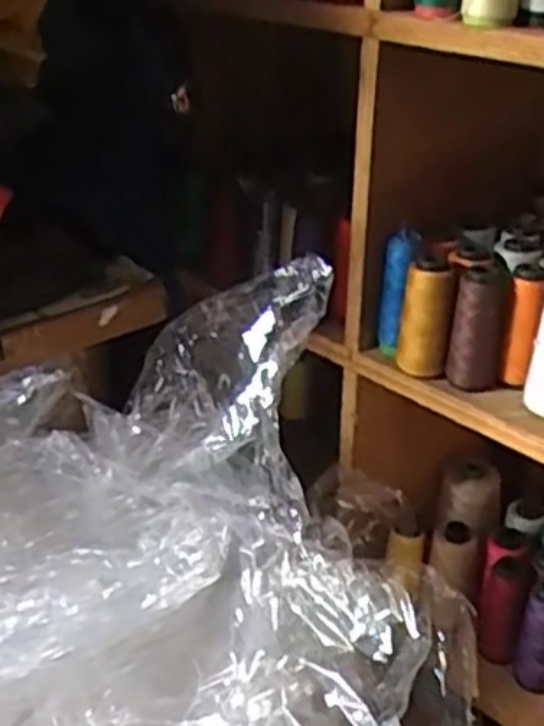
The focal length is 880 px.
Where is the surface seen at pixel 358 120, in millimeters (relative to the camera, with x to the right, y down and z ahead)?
(76, -214, 766)

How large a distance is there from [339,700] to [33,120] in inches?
22.32

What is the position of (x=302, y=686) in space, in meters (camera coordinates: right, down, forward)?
(0.025, 0.260, 0.728)

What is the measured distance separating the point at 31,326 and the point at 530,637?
55.9 centimetres

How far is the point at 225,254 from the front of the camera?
3.493 feet

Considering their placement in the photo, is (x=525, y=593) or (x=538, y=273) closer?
(x=538, y=273)

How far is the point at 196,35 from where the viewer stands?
32.30 inches

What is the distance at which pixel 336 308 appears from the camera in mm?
895

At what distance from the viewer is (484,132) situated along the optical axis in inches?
34.79

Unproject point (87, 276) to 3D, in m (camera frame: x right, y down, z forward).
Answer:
(-0.175, -0.083, 0.851)

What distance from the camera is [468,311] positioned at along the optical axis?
30.50 inches

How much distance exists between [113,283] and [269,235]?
189 millimetres

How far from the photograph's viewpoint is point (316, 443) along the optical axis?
1364 millimetres

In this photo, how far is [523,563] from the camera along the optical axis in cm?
89.2

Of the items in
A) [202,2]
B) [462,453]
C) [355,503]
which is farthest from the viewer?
[462,453]

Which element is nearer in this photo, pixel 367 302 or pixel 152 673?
pixel 152 673

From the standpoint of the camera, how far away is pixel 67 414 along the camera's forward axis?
0.858m

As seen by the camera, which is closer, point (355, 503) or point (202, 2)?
point (202, 2)

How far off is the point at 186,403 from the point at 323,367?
508mm

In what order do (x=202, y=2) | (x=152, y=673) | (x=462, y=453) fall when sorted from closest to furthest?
(x=152, y=673) → (x=202, y=2) → (x=462, y=453)

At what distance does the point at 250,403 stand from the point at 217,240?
14.33 inches

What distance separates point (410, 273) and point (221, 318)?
0.177 meters

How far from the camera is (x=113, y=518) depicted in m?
0.759
